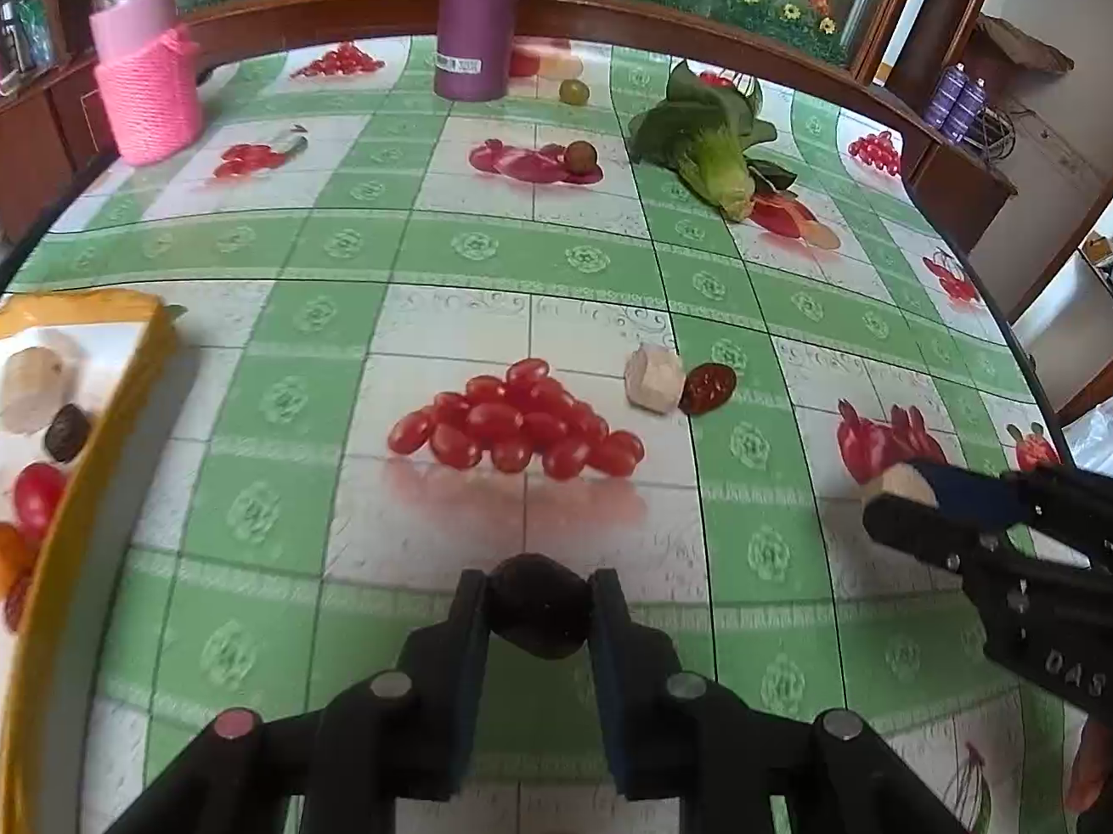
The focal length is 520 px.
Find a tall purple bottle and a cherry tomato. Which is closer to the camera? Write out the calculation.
Tall purple bottle: pixel (483, 51), depth ≈ 31.7 cm
Cherry tomato: pixel (413, 431), depth ≈ 19.3 cm
Compare the depths: 19.3 < 31.7
Closer: cherry tomato
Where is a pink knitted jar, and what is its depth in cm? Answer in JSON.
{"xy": [158, 86], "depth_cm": 23.1}
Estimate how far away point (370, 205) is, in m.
0.26
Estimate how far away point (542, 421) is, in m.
0.20
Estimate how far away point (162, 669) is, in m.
0.13
